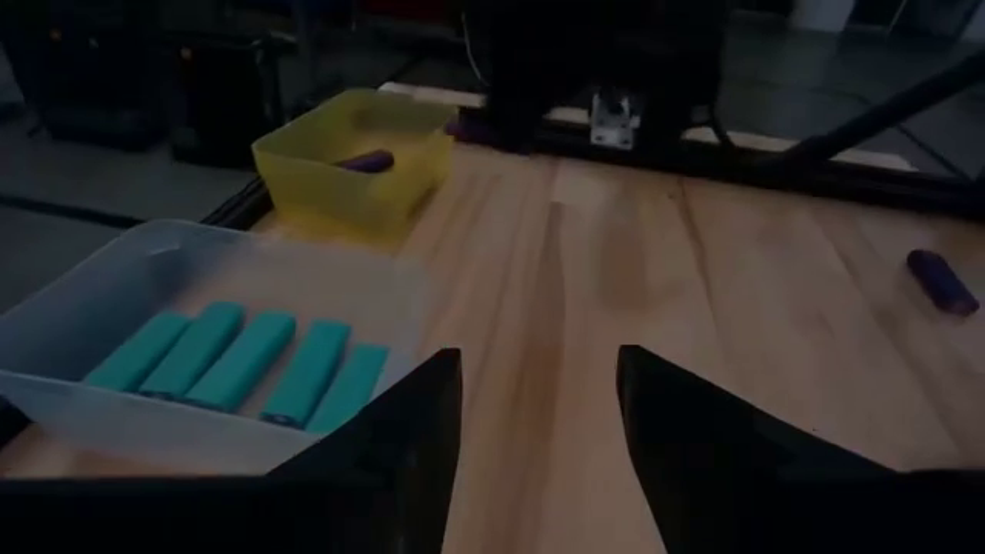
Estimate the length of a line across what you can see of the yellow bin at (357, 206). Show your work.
Real span ≈ 17.5 cm
Edges: (253, 145), (442, 180)
Span in the image = √((442 − 253)² + (180 − 145)²) = 192 px
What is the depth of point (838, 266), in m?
0.463
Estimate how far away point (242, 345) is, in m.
0.306
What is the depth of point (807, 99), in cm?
348.6
